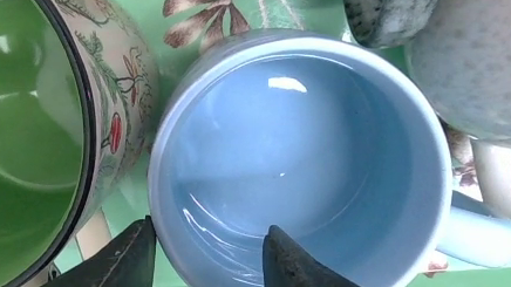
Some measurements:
If two balls were rolled at equal speed straight from the camera, one to the light blue mug @ (304, 161) and one to the speckled grey mug @ (503, 20), which object would be hit later, the light blue mug @ (304, 161) or the speckled grey mug @ (503, 20)?
1. the light blue mug 2. the speckled grey mug
Answer: 1
If the light blue mug @ (304, 161) and the speckled grey mug @ (503, 20) exchange spots in this image, where does the speckled grey mug @ (503, 20) sit relative to the light blue mug @ (304, 161), right or left?
1. right 2. left
Answer: 2
From the viewpoint of someone facing the lens, which side is the speckled grey mug @ (503, 20) on when compared to the light blue mug @ (304, 161), right or left?
1. left 2. right
Answer: 1
If the image were displayed upside down on a monitor, which of the speckled grey mug @ (503, 20) or the light blue mug @ (304, 161) would a viewer see further down the screen?
1. the light blue mug 2. the speckled grey mug
Answer: 2
In pixel coordinates where y counts downward from the top row, which of the light blue mug @ (304, 161) or the speckled grey mug @ (503, 20) has the larger y value?
1. the light blue mug 2. the speckled grey mug
Answer: 1
If the light blue mug @ (304, 161) and the speckled grey mug @ (503, 20) were towed in a line straight toward the camera, would the speckled grey mug @ (503, 20) be in front?
1. yes 2. no
Answer: 1
